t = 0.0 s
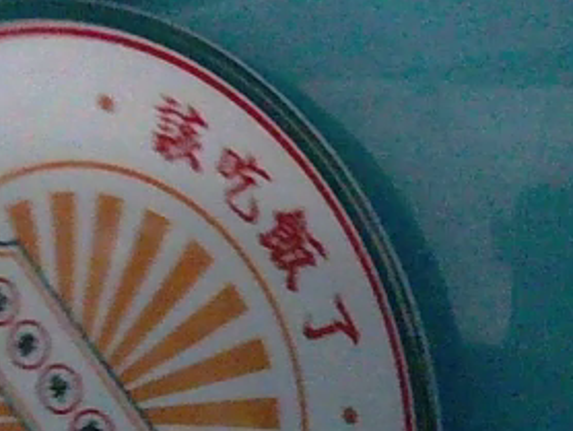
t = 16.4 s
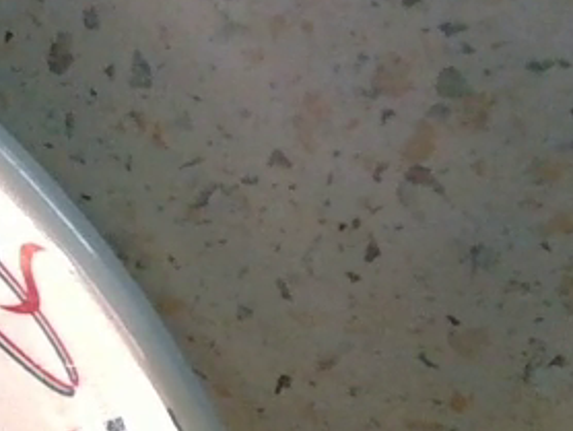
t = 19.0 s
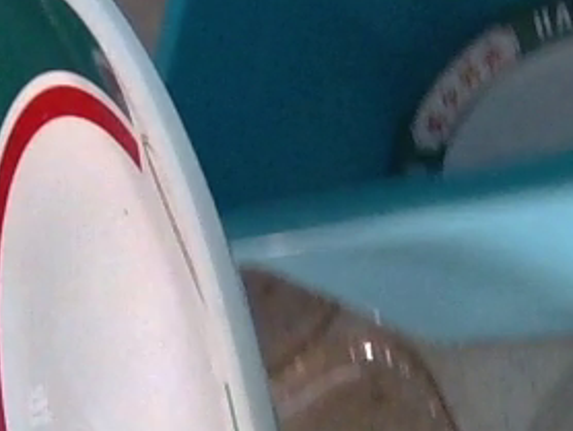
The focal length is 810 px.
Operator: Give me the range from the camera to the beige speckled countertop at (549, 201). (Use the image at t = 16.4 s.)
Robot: ~3.1 inches.
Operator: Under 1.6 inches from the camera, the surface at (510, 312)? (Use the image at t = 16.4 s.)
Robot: No.
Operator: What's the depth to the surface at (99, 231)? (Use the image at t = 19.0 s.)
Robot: ~6.2 inches.
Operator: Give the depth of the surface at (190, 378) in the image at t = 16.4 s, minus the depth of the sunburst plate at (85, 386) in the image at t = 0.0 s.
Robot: -3.7 inches.
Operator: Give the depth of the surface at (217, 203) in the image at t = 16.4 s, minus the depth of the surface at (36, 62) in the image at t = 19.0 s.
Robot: -2.5 inches.
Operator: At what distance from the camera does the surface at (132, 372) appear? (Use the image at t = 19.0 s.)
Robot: ~6.2 inches.
